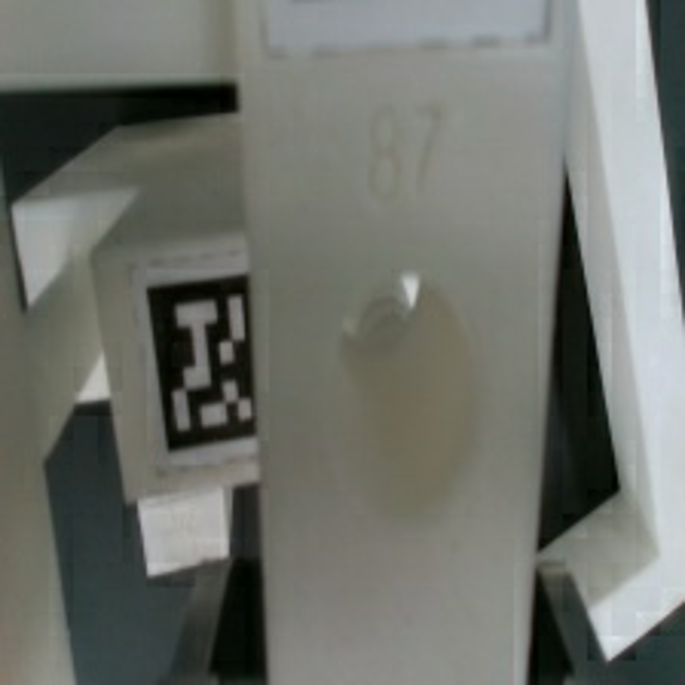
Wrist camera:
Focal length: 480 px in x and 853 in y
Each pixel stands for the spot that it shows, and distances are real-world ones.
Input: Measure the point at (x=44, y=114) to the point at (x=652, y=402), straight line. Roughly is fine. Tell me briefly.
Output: Around 240 millimetres, point to point.
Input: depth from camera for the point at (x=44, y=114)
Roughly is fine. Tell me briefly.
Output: 179 millimetres from the camera.
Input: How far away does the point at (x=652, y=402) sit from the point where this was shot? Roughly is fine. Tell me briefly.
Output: Close to 191 millimetres.
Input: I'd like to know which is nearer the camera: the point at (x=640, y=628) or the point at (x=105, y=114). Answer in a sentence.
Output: Pretty sure it's the point at (x=105, y=114).
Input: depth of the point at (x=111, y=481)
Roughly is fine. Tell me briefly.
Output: Roughly 212 millimetres from the viewpoint.
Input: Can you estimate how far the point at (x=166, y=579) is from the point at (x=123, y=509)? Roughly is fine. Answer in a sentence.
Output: It comes to 27 millimetres.
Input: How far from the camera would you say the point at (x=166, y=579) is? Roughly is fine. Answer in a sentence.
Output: The depth is 225 millimetres.
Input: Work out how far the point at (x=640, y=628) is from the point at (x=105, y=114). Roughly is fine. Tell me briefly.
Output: Around 252 millimetres, point to point.
